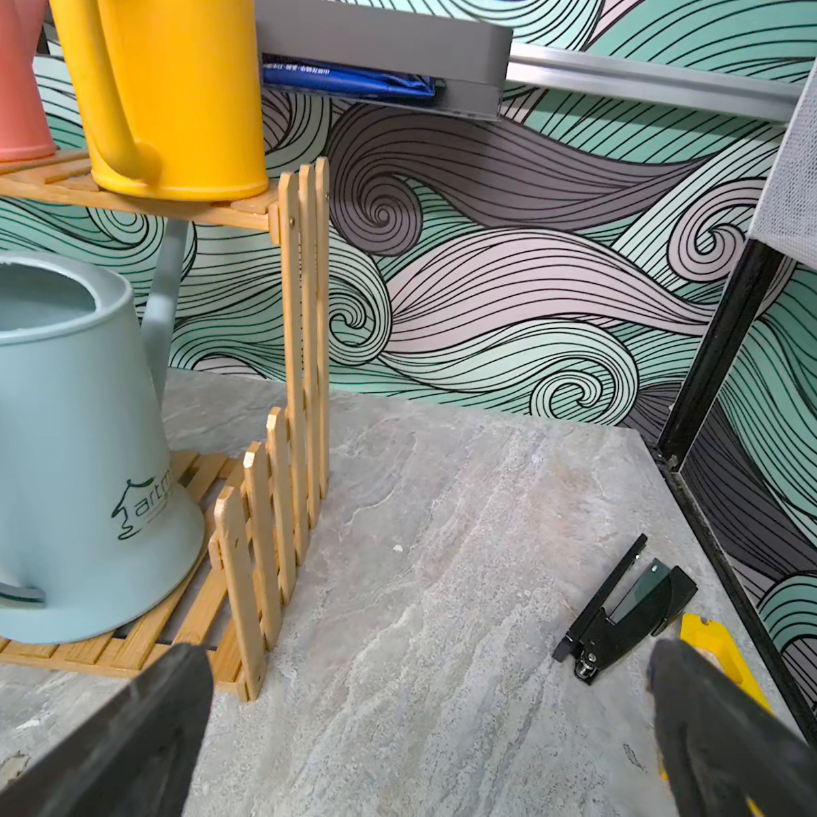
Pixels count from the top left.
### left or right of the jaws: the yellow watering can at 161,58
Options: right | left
left

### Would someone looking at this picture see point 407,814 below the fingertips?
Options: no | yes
yes

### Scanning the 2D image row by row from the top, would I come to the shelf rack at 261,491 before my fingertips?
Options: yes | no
yes

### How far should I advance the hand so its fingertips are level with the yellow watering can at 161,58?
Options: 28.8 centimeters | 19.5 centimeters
19.5 centimeters

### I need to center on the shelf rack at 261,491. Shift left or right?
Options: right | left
left

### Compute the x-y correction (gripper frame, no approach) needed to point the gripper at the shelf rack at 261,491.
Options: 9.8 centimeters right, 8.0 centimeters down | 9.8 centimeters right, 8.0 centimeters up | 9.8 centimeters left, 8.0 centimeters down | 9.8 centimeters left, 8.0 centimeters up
9.8 centimeters left, 8.0 centimeters down

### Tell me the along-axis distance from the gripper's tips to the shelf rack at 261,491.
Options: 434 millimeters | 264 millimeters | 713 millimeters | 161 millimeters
161 millimeters

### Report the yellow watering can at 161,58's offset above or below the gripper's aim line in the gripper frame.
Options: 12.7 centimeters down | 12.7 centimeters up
12.7 centimeters up

